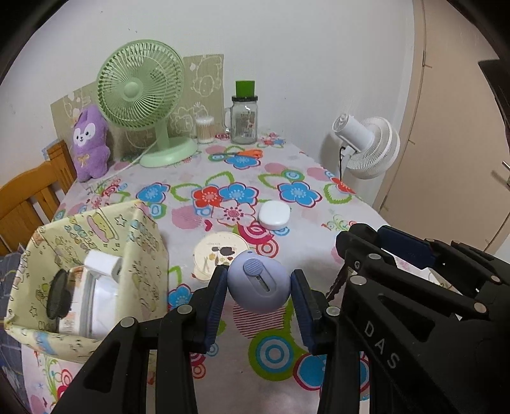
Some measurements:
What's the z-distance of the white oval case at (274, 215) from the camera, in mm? 288 millimeters
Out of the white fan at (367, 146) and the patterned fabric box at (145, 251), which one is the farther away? the white fan
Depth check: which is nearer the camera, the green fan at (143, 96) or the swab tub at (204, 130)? the green fan
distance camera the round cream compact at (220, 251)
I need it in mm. 246 millimeters
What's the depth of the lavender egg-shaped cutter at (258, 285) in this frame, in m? 0.111 meters
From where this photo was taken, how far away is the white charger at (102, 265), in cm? 16.5 centimeters
